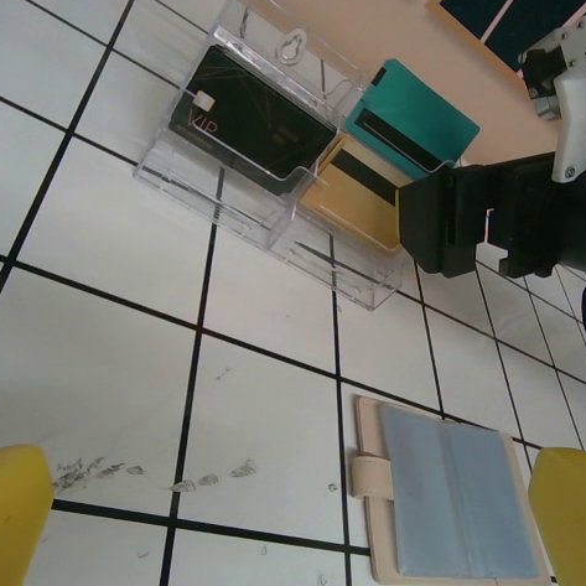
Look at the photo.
To have a horizontal scan of the image reach the black plastic card at x=250, y=115 only after the tan-gold plastic card at x=361, y=196, should it begin at the right or left edge? Format: JSON
Answer: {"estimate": "right"}
If a scanner swept across the photo starting from its right edge, which would it reach first, the tan-gold plastic card at x=361, y=196 or the black plastic card at x=250, y=115? Format: JSON
Answer: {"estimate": "the tan-gold plastic card"}
